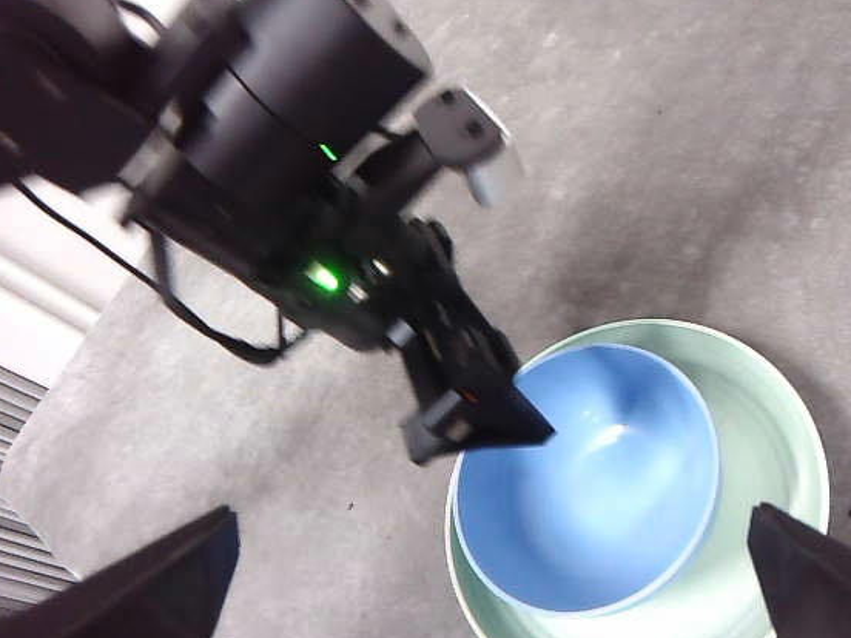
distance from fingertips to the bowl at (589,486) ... 0.27 metres.
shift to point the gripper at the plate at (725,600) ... 0.11 metres to the right, 0.15 metres down.
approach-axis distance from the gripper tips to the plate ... 0.16 metres.
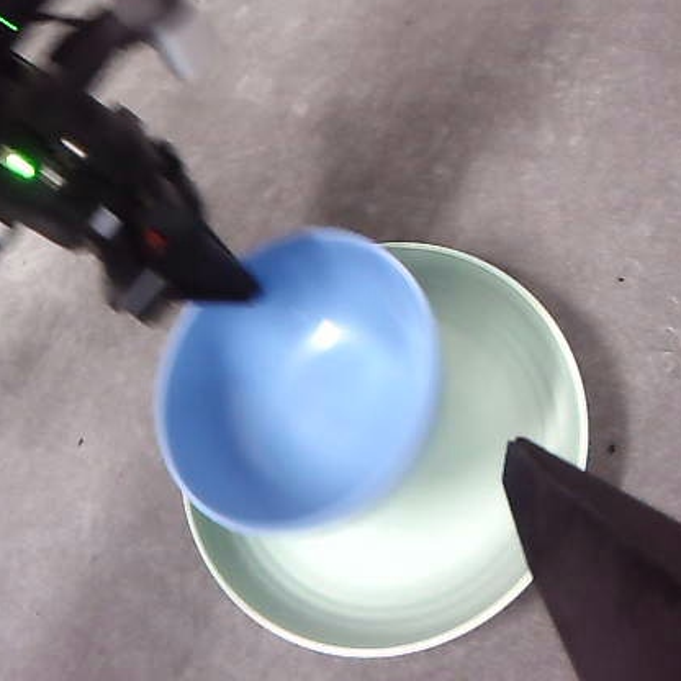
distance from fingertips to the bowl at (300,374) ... 0.25 metres.
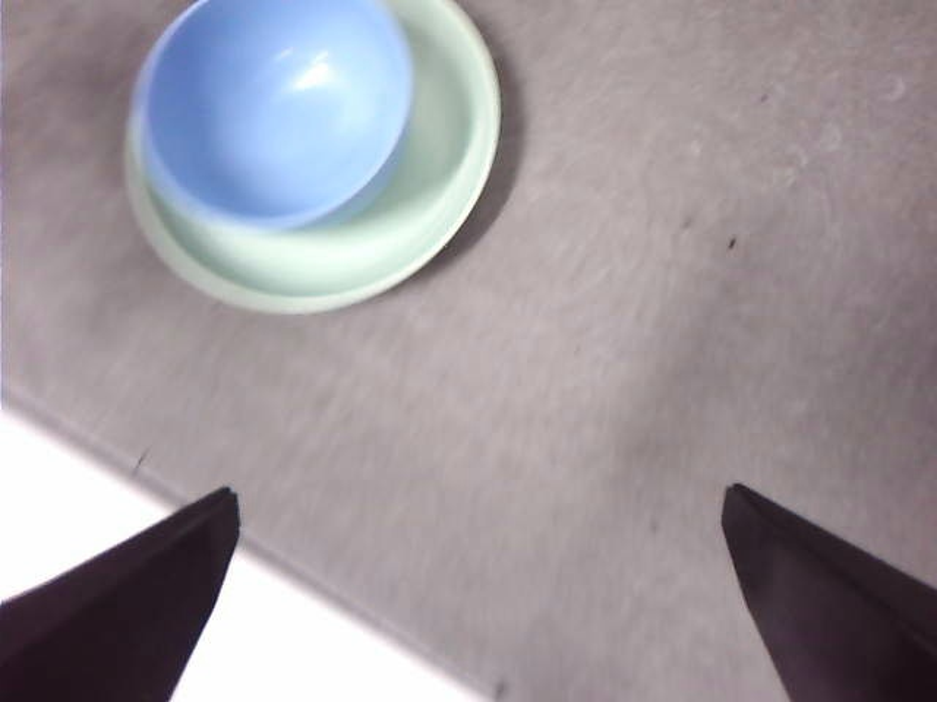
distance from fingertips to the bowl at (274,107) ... 0.32 metres.
